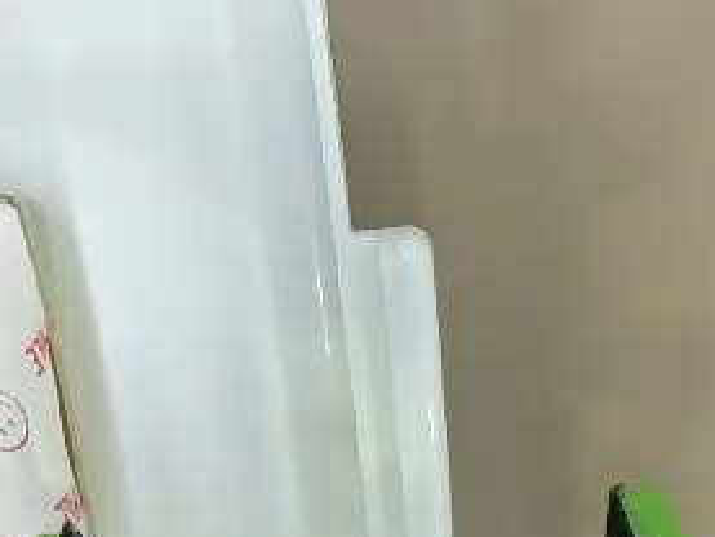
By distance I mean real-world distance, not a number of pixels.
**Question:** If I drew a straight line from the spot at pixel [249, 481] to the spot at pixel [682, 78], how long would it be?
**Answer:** My estimate is 13.7cm.

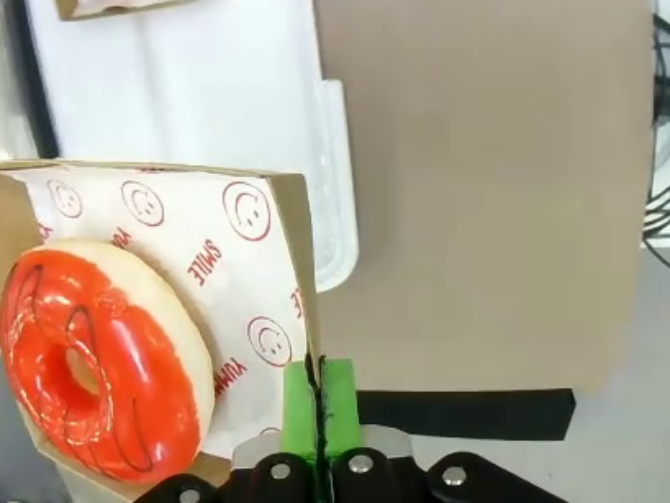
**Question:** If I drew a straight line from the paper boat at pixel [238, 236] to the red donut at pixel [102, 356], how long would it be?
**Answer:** My estimate is 5.4cm.

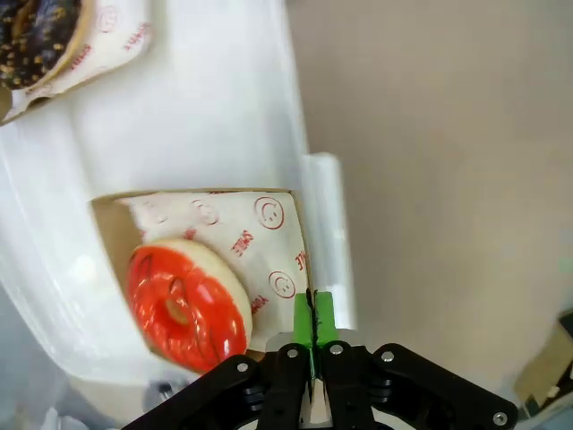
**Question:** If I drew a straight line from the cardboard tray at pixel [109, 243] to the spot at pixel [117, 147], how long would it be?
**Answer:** My estimate is 6.5cm.

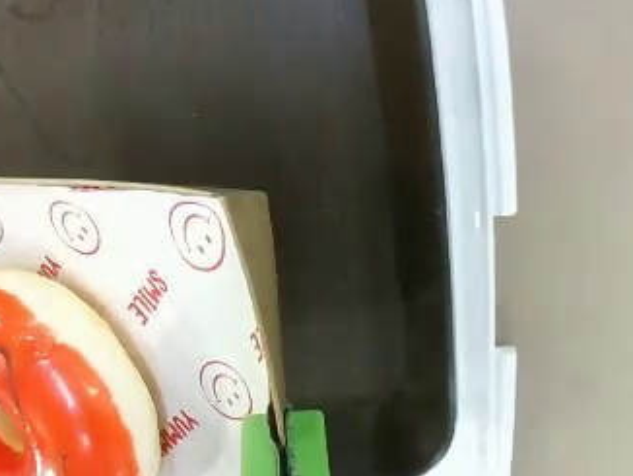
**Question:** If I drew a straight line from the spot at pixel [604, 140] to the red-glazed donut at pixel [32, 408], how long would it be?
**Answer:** My estimate is 40.6cm.

